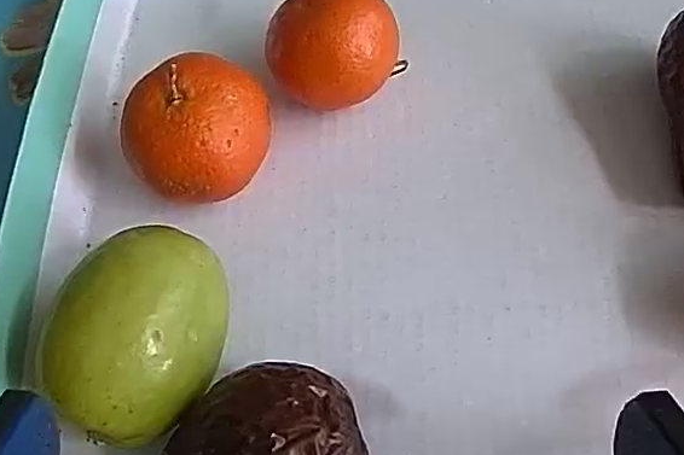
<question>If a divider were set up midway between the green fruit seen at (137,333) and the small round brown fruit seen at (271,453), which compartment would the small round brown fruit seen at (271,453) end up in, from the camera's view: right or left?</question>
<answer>right</answer>
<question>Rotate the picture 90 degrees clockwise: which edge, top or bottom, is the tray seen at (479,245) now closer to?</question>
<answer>bottom</answer>
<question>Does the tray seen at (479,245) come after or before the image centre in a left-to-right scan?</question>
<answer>after</answer>
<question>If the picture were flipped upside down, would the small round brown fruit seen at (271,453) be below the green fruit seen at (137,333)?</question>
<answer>no</answer>
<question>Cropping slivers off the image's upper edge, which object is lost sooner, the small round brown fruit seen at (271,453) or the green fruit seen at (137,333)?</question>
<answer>the green fruit</answer>
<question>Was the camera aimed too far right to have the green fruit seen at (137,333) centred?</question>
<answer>yes</answer>
